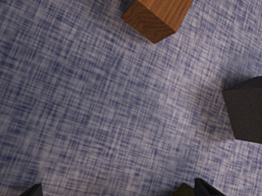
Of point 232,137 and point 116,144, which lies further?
point 232,137

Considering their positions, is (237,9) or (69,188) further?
(237,9)

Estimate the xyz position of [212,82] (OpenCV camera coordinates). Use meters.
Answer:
(0.080, -0.016, 0.212)

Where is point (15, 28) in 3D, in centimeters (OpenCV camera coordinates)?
(-8.0, -4.8, 14.8)

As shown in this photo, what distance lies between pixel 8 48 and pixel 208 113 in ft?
0.587

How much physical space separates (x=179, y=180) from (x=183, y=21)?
147 mm

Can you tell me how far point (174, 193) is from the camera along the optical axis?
0.626 feet

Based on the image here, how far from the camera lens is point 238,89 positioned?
0.196m

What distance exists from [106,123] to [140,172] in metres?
0.051

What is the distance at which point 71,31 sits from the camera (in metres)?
0.162

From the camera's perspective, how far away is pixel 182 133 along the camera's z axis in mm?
197

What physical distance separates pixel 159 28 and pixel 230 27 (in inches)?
4.08

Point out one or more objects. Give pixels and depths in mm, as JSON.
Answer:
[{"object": "block", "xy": [159, 8], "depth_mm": 152}, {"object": "cube", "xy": [256, 109], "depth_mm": 186}]

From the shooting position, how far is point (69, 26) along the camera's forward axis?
161 millimetres

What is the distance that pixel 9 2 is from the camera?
147 millimetres

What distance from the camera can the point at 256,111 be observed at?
0.187 metres

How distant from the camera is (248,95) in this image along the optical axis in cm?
18.9

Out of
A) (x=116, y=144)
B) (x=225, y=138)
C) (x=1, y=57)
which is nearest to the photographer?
(x=1, y=57)
